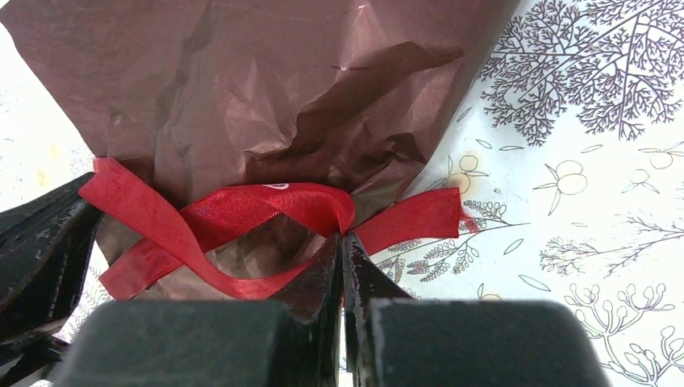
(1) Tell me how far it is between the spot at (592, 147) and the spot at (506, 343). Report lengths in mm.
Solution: 148 millimetres.
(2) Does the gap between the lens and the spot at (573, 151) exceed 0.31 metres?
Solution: No.
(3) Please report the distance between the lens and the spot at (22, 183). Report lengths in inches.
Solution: 16 inches.
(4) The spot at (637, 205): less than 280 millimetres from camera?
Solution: Yes.
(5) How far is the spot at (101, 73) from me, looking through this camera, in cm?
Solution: 19 centimetres.
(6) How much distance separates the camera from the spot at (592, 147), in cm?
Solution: 14 centimetres.
